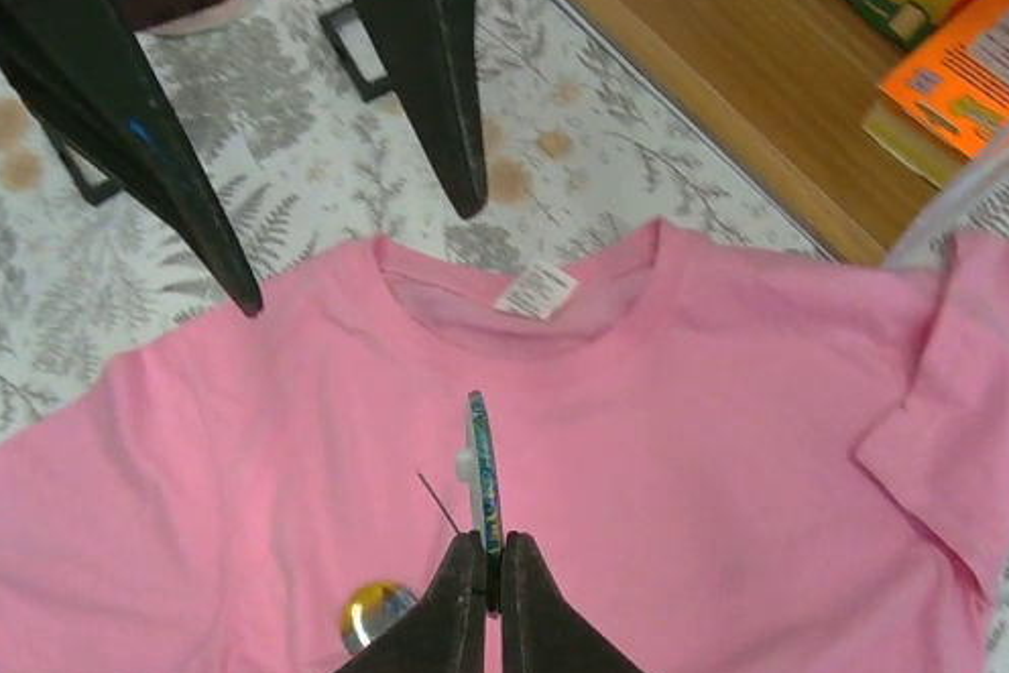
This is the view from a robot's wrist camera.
> Teleop here, how wide is the white label at (538,293) so I can set the jaws?
A) 64 mm
B) 38 mm
B)
> I want to know how far the white label at (538,293) is from the camera.
A) 1123 mm
B) 454 mm
C) 1767 mm
D) 714 mm
B)
> The pink fabric at (763,452) and the white label at (538,293): distance?
A) 152 mm
B) 68 mm
C) 102 mm
A)
